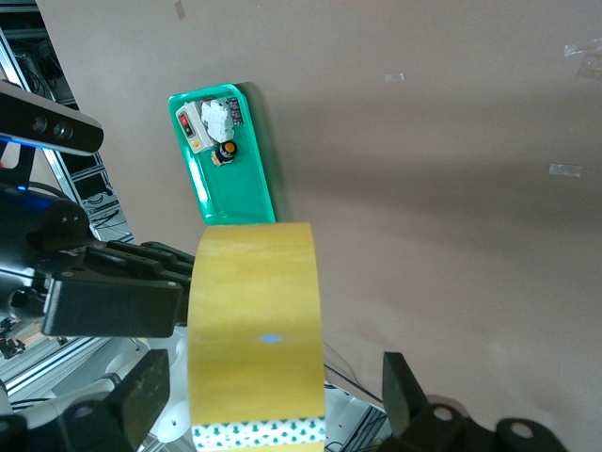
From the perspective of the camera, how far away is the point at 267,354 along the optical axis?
14.2 cm

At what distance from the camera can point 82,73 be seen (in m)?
1.10

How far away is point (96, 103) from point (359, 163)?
0.95 m

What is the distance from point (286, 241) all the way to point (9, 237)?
0.418 feet

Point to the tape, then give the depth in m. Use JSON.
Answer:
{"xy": [254, 320], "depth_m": 0.144}

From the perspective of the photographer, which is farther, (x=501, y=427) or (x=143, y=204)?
(x=143, y=204)

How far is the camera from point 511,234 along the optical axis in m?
0.50

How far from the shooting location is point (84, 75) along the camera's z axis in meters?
1.10

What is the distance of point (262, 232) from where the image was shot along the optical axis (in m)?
0.17

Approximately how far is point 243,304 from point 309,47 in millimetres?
530

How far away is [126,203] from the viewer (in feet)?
4.34

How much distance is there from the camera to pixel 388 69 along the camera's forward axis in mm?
507

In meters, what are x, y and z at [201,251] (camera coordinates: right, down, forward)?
(-0.045, 0.011, 0.159)

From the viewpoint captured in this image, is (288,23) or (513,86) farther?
(288,23)

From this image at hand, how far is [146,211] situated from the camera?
1241 millimetres

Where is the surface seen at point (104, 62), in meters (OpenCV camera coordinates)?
(-0.543, -0.451, 0.986)

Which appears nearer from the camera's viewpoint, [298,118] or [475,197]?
[475,197]

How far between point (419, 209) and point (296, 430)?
0.48 meters
